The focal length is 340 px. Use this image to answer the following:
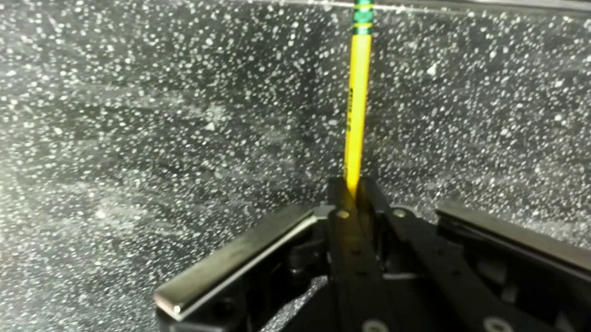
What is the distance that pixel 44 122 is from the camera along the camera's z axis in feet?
0.580

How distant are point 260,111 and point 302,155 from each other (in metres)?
0.037

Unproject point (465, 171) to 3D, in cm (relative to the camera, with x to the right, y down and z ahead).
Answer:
(10.8, 0.3, 21.7)

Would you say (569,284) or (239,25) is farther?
(239,25)

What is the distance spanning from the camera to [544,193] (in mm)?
231

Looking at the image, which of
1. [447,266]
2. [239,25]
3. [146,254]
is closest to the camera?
[447,266]

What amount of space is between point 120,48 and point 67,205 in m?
0.106

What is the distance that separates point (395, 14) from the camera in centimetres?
16.7

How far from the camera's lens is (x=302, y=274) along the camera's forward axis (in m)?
0.117

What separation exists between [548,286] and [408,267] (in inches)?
1.47

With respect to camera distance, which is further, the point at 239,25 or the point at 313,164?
the point at 313,164

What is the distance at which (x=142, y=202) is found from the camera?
208 mm

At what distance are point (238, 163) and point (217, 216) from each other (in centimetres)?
4.3

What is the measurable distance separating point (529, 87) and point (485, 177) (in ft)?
0.196

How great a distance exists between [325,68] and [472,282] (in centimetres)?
12.8

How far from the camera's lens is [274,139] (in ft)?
0.642

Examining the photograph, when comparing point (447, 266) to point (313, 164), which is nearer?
point (447, 266)

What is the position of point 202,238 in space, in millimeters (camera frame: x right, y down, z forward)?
(-63, 48, 229)

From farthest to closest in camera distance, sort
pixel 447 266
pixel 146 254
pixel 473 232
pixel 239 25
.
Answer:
1. pixel 146 254
2. pixel 239 25
3. pixel 473 232
4. pixel 447 266

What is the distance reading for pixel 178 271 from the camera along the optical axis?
0.799 feet

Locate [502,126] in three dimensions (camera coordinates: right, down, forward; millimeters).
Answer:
(123, -24, 201)

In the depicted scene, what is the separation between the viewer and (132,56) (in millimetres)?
164

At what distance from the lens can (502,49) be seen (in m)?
0.178
